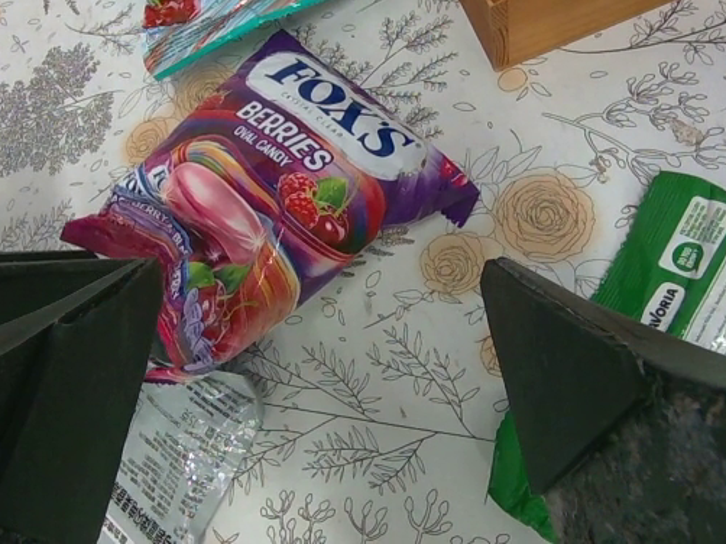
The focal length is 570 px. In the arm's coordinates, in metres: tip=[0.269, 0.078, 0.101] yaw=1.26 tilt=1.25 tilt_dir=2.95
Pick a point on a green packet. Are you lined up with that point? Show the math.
Green packet: pixel (710, 269)
Where the gripper would land if lowered straight down: (400, 325)
Gap right in the image ≈ 0.110 m
Gap up in the image ≈ 0.010 m
Image right, in the arm's axes = (cos(yaw), sin(yaw)) = (cos(1.26), sin(1.26)) = (0.306, 0.952)
Image up, in the arm's axes = (-sin(yaw), cos(yaw)) = (-0.952, 0.306)
Move = gap right × image right + gap up × image up = 0.110 × (0.306, 0.952) + 0.010 × (-0.952, 0.306) = (0.024, 0.108) m
New position = tip + move = (0.269, 0.078) + (0.024, 0.108) = (0.293, 0.186) m
Distance to move = √(0.024² + 0.108²) = 0.111 m
Lined up (within 0.02 m)? 0.111 ≥ 0.02, so no
